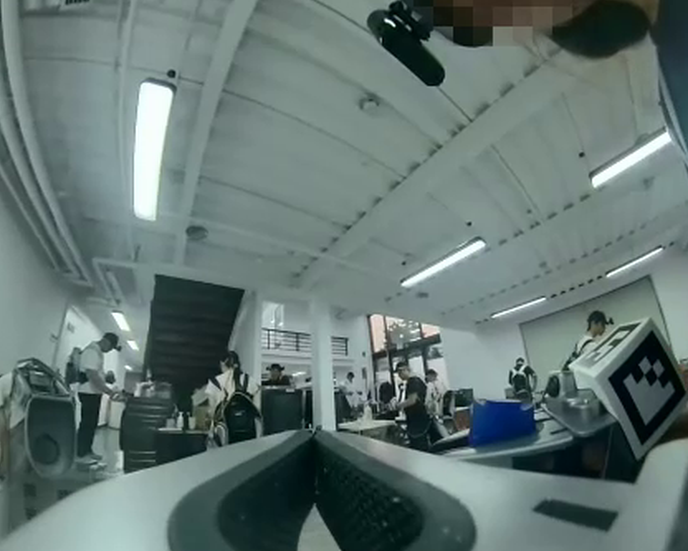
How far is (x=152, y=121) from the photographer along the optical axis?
1.10m

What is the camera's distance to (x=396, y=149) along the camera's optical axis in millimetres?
1994

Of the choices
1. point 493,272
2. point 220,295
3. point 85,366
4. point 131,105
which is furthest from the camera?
point 493,272

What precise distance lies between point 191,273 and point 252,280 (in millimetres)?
786

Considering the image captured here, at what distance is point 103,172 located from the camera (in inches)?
61.69

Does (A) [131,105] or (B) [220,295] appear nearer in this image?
(A) [131,105]

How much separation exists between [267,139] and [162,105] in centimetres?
82.6

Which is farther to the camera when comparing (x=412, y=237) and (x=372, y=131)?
(x=412, y=237)

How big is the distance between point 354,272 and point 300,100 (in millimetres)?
2522

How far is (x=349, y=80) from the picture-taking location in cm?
146.6

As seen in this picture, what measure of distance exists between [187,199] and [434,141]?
208.1 cm

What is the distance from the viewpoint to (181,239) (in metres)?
2.30

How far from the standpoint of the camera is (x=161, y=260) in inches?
100.09

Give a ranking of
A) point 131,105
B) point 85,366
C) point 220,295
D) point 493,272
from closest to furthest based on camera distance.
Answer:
point 131,105 < point 85,366 < point 220,295 < point 493,272

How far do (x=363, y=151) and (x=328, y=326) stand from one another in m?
2.46

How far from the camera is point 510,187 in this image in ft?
7.86

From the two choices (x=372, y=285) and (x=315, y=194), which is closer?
(x=315, y=194)

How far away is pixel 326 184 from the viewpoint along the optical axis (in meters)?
2.26

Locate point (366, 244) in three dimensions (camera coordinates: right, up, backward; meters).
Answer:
(0.279, 0.393, -3.146)

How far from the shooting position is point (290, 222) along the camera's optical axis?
8.694 ft

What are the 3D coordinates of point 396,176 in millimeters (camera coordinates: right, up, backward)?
(479, 905, -2252)

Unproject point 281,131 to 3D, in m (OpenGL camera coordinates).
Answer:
(-0.434, 1.084, -1.736)

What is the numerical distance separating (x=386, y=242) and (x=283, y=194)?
4.671 feet
